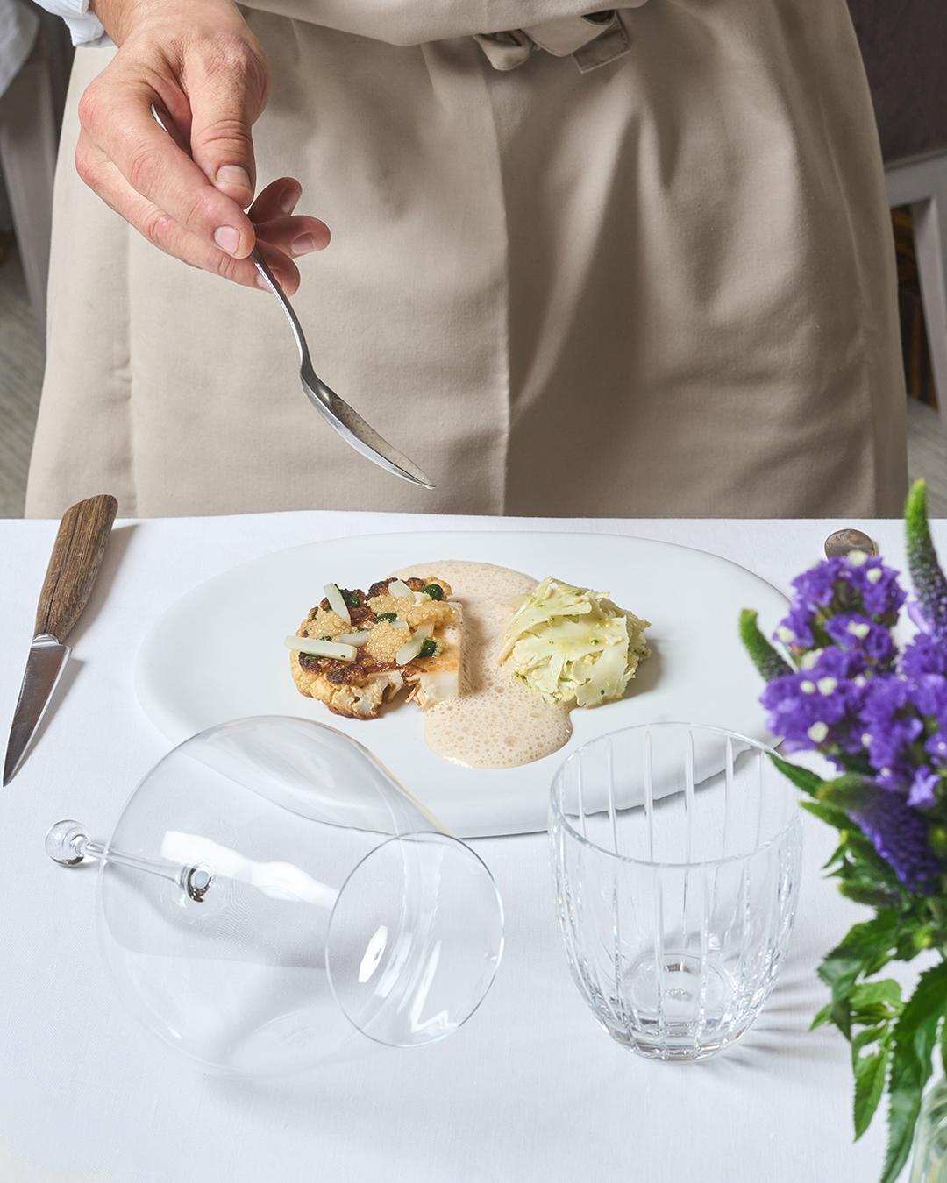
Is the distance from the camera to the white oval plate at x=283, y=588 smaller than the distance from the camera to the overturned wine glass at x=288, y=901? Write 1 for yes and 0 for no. 0
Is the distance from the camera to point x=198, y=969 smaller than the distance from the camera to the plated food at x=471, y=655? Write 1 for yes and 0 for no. 1
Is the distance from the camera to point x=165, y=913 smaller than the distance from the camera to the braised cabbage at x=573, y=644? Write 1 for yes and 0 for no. 1
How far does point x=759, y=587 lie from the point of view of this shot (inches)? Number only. 41.0
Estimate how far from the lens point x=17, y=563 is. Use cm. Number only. 108.4
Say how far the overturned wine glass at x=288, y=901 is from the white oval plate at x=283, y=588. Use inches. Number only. 13.5
